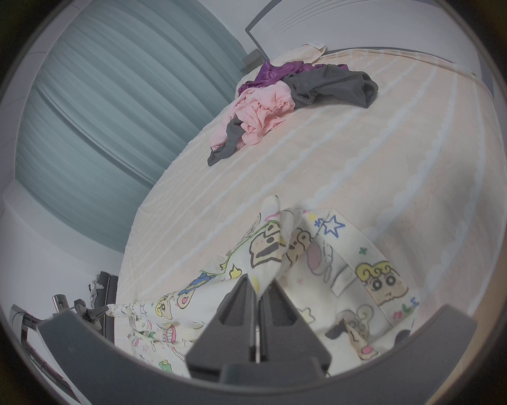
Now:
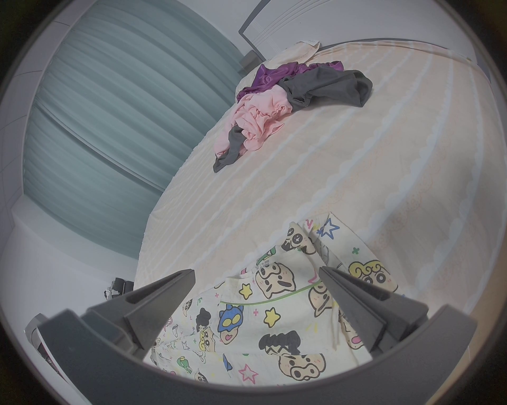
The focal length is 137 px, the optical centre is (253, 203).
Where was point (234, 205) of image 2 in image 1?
[228, 200]
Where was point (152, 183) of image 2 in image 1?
[145, 177]
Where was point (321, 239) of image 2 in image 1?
[325, 237]
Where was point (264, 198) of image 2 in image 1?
[261, 192]
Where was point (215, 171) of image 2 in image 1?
[210, 164]
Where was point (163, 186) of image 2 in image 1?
[156, 179]
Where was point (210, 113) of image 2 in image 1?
[209, 109]
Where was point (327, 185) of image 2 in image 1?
[331, 181]
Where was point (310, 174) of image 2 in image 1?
[313, 170]
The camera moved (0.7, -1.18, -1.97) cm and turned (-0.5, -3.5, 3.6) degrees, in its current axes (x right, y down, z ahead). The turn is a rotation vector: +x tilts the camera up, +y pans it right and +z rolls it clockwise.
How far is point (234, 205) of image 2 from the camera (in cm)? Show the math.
Match in image 1: (228, 200)
Lens distortion: small
Corrected for the turn = (228, 200) rotated by (0.5, 3.5, -3.6) degrees = (236, 200)
Disparity in y = 200 − 205 = -5 px, too small to triangulate
Estimated depth ≈ 30.0 cm
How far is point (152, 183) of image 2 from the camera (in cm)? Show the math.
Match in image 1: (145, 177)
Lens distortion: too large to triangulate
Estimated depth ≈ 139.6 cm
